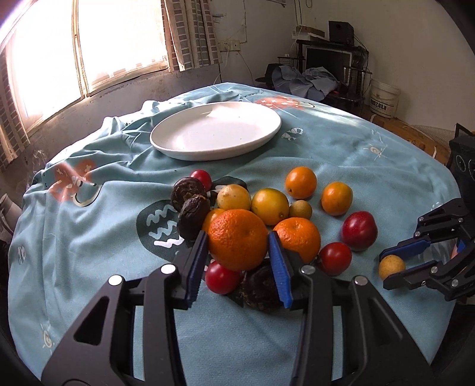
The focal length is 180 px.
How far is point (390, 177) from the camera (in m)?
0.201
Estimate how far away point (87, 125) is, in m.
0.762
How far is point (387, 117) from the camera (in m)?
0.919
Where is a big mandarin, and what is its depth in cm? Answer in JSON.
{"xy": [237, 239], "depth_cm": 11.0}
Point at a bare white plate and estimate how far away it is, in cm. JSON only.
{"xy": [190, 151], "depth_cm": 24.5}
